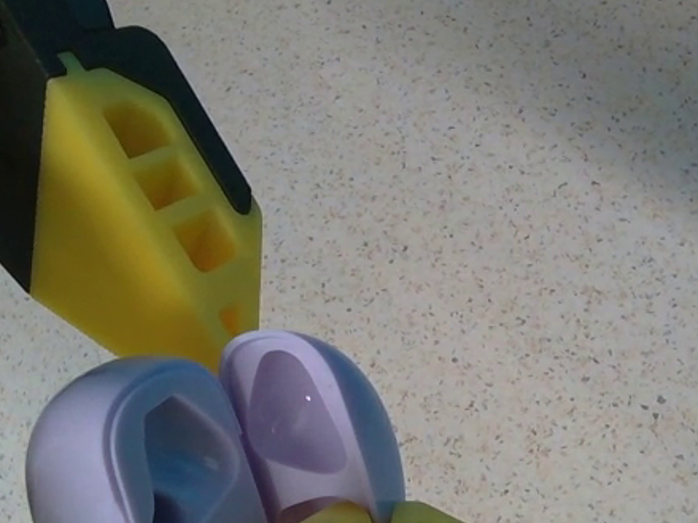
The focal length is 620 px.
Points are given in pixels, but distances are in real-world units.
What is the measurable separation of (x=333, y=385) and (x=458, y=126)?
363 mm

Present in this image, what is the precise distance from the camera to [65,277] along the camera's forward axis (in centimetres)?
12.5

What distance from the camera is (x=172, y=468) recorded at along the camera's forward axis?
84mm

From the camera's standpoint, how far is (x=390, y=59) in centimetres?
46.3

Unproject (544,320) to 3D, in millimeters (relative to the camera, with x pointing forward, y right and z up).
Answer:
(346, 111, -33)

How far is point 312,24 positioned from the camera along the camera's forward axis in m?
0.50

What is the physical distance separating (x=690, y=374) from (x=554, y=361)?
69 mm

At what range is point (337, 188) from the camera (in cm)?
42.9

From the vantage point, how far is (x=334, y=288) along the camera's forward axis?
39.7 cm

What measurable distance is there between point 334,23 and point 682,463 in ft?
1.28

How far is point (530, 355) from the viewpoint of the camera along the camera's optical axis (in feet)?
1.12

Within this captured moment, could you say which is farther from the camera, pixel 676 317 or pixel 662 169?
pixel 662 169

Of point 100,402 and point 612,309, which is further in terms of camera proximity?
point 612,309

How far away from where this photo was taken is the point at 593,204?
0.37 metres

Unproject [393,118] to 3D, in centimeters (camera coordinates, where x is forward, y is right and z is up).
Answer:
(44.0, 3.1, 9.9)

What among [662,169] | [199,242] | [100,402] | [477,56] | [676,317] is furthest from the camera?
[477,56]

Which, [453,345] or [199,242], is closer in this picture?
[199,242]

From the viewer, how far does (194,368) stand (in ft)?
0.28

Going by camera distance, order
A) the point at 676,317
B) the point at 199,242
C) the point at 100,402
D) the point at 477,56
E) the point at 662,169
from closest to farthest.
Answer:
the point at 100,402 < the point at 199,242 < the point at 676,317 < the point at 662,169 < the point at 477,56

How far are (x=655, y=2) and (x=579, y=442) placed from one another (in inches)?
11.64

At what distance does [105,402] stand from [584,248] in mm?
329

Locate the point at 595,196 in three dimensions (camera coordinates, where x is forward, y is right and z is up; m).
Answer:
(0.368, 0.147, 0.039)

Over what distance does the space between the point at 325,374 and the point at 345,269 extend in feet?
1.05
